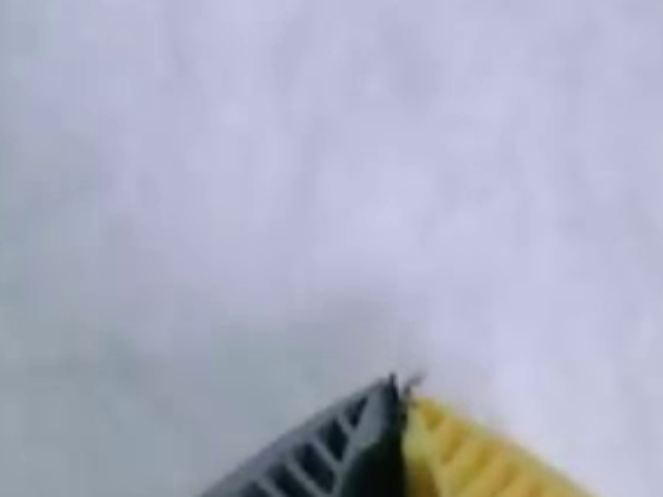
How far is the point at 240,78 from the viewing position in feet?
0.455

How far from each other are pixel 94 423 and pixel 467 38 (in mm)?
68

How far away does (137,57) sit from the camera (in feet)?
0.463

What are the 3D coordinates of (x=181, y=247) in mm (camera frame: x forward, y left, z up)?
(138, 19, 0)

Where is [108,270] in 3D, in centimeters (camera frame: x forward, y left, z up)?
(14.0, 2.8, -0.3)

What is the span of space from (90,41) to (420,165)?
0.151ft

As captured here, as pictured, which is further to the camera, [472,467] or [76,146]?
[76,146]

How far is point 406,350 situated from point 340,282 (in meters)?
0.012

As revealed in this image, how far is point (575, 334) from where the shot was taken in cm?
13.0

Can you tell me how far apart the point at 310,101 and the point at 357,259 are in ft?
0.069

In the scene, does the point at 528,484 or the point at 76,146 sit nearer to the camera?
the point at 528,484

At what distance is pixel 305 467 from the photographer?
11.4 centimetres

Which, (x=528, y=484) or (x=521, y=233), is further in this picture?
(x=521, y=233)

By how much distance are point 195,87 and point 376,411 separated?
49 mm

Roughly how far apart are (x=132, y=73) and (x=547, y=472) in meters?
0.074

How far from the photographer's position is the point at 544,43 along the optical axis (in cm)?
13.3

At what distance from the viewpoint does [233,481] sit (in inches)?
4.36

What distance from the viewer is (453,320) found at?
0.132 metres

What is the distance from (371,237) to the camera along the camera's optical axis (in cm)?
13.5

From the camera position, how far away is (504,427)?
131 mm

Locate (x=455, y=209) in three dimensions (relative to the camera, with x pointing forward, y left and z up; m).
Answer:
(0.133, -0.016, 0.005)
